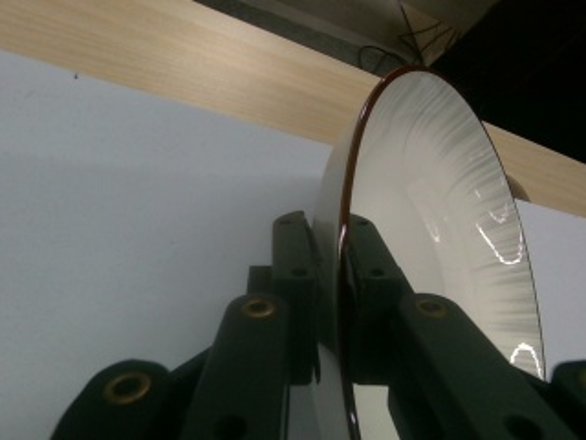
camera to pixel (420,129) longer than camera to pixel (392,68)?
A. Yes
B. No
B
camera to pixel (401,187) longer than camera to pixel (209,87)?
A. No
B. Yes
A
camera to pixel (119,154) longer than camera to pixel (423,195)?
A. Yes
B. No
B
